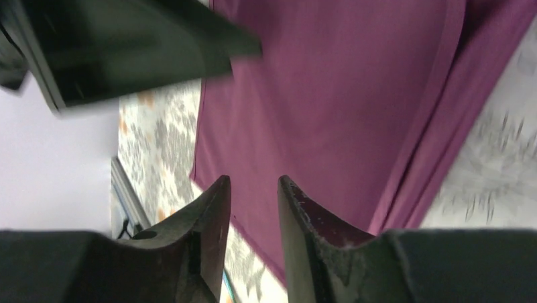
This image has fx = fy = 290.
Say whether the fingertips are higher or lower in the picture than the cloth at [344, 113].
lower
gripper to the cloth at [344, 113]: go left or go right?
right
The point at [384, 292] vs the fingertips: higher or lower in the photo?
lower
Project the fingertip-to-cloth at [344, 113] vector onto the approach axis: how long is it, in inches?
2.1
